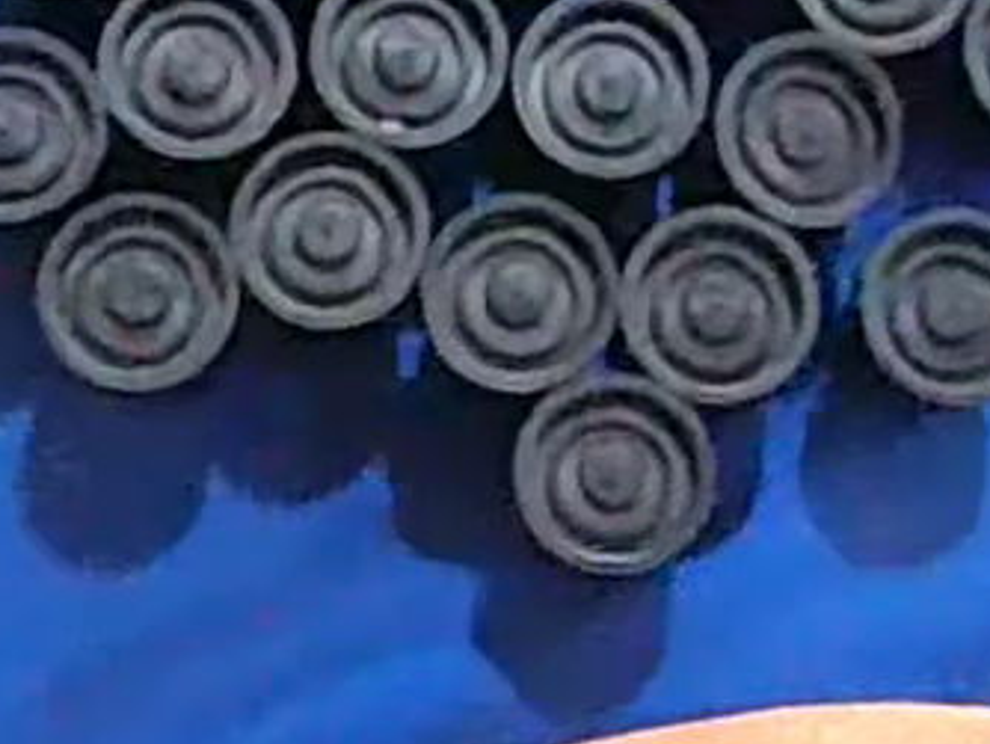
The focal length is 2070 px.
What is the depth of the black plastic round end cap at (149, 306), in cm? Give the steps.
Endpoints: (33, 297), (241, 296)
Actual size ≈ 3.9 cm
Size in the image = √((241 - 33)² + (297 - 296)²) = 208 px
Depth = focal length · actual size / size in the image = 2070 · 3.9 / 208 = 38.8 cm
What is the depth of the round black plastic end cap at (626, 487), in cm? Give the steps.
Endpoints: (510, 474), (719, 474)
Actual size ≈ 3.9 cm
Size in the image = 719 - 510 = 209 px
Depth = focal length · actual size / size in the image = 2070 · 3.9 / 209 = 38.6 cm
